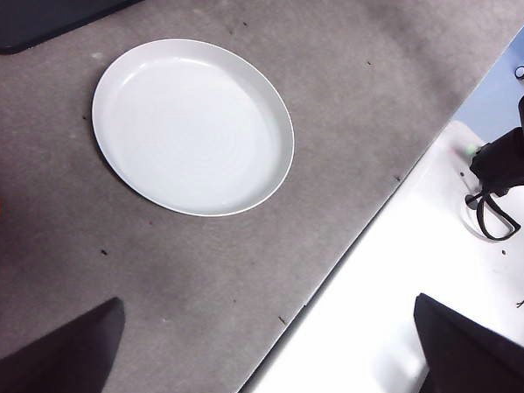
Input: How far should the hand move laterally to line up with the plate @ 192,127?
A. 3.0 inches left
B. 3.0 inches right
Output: A
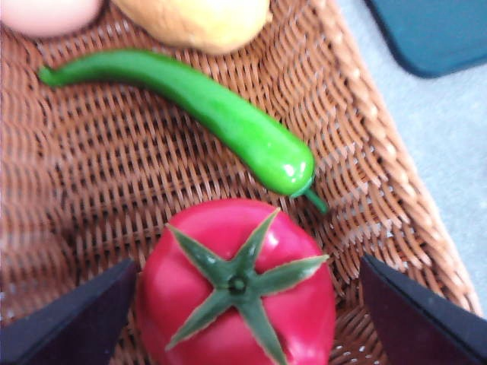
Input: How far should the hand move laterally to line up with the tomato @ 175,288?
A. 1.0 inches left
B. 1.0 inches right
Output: A
